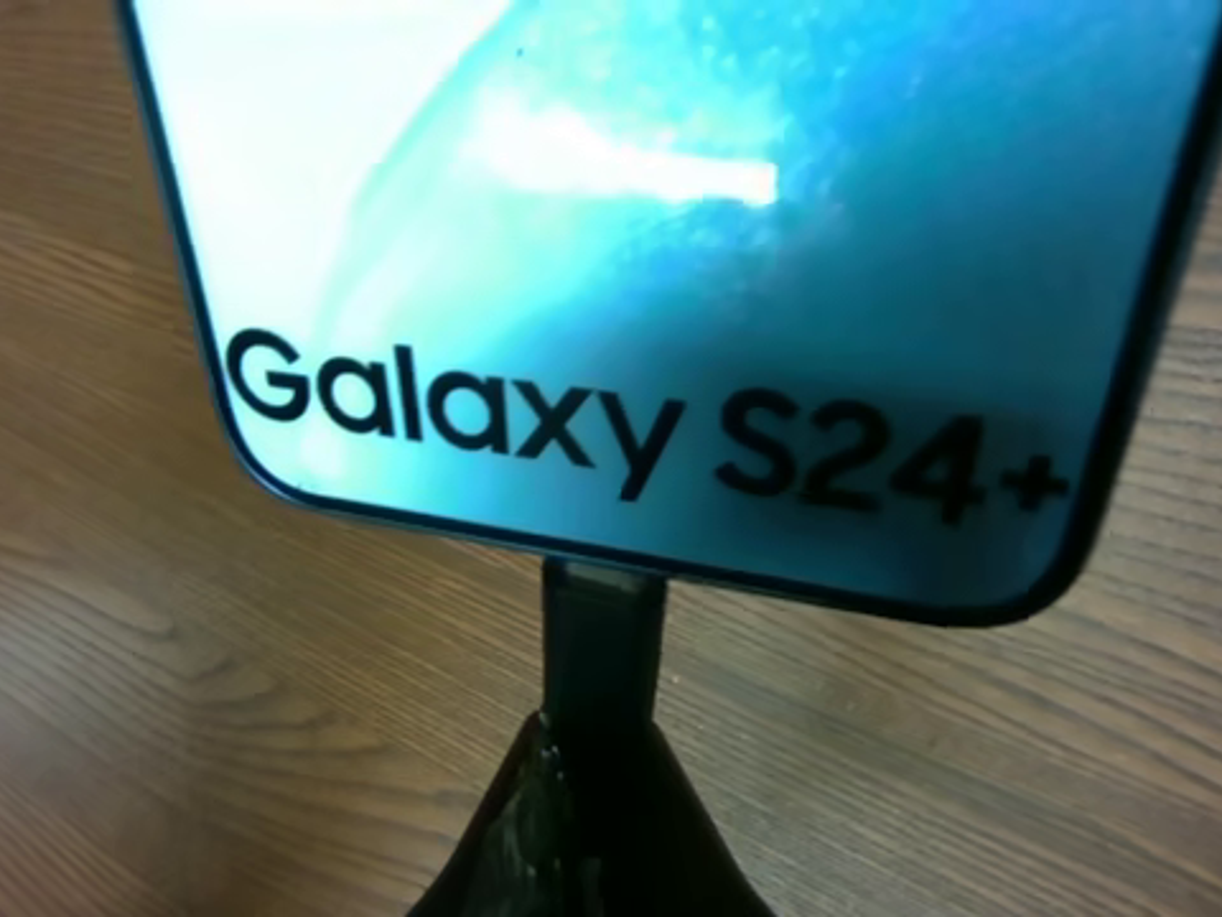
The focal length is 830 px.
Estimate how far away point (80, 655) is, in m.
0.43
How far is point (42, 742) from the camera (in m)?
0.43
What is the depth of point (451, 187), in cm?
6.1
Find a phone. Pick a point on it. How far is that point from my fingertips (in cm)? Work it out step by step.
Where the fingertips would meet: at (611, 758), depth ≈ 9.5 cm
Phone: at (681, 278), depth ≈ 5.9 cm
Forward = object depth - fingertip depth = 5.9 - 9.5 = -3.6 cm
Right of the fingertips ≈ 0.5 cm
Down from the fingertips ≈ -4.7 cm
Total distance = √(forward² + right² + down²) = √((-3.6)² + 0.5² + (-4.7)²) = 5.9 cm
